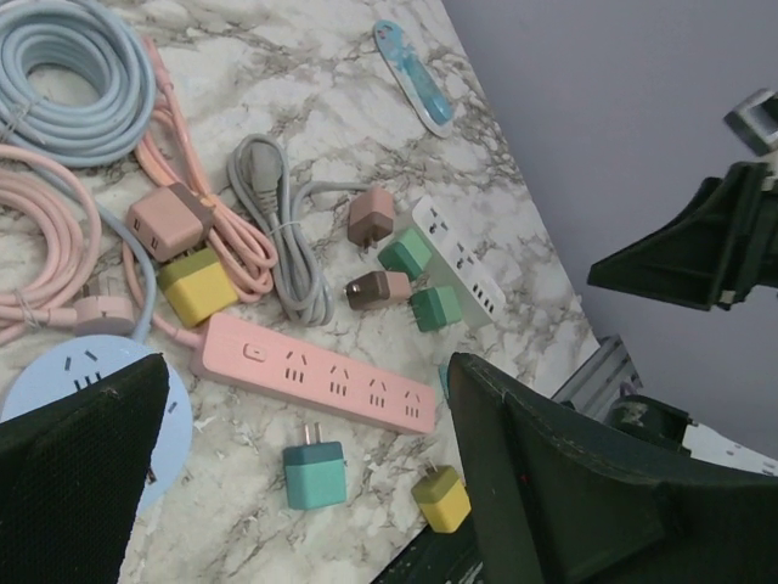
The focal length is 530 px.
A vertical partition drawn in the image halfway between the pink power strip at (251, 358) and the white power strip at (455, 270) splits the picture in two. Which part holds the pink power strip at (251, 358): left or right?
left
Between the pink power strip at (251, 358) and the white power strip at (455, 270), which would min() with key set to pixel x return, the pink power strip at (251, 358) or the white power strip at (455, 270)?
the pink power strip
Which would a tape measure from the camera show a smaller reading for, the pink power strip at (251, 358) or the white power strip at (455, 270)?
the pink power strip
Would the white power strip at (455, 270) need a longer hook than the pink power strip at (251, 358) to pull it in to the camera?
yes
